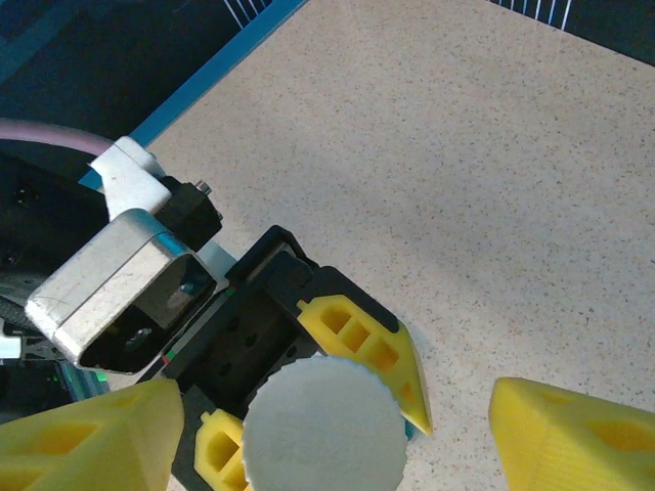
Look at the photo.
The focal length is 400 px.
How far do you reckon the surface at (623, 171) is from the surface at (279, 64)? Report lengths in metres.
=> Around 0.48m.
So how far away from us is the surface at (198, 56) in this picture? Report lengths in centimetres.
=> Around 68cm.
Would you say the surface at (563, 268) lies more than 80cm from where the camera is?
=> No.
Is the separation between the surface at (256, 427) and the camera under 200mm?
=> Yes.
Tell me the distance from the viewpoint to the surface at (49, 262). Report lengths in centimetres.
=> Around 17cm.
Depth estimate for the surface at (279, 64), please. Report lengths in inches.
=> Around 24in.
